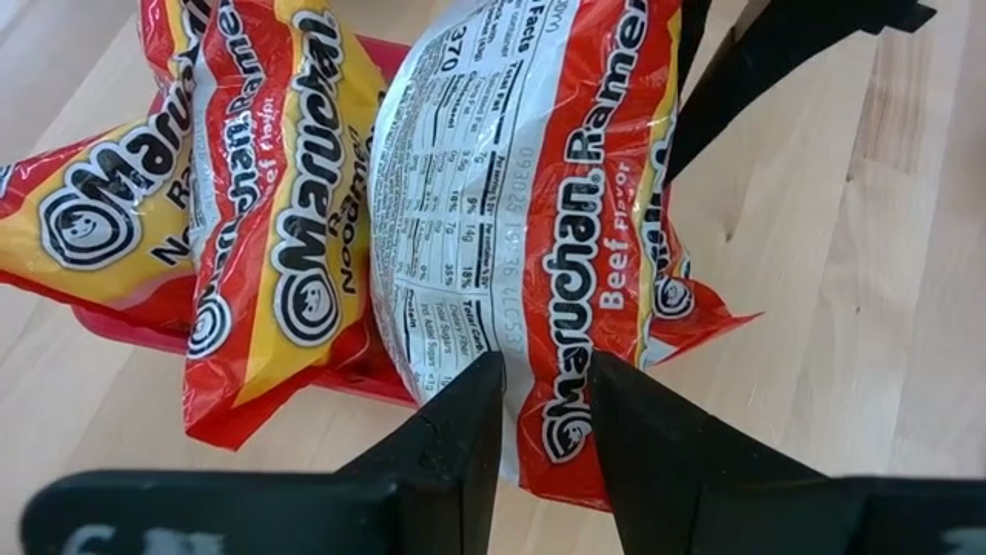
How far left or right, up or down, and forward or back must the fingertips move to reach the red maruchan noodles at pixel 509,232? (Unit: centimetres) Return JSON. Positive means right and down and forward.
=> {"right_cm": -0.8, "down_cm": -2.8, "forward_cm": 1.1}
